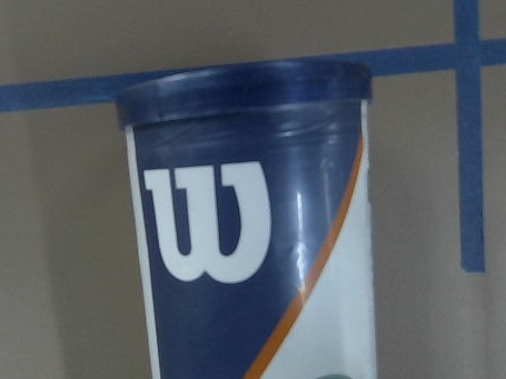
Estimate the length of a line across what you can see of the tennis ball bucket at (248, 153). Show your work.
Real size ≈ 6.7 cm
Edges: (142, 285), (371, 279)
Size in the image = √((371 - 142)² + (285 - 279)²) = 229 px
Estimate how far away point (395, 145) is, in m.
0.20
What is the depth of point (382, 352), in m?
0.21
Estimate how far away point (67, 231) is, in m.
0.20
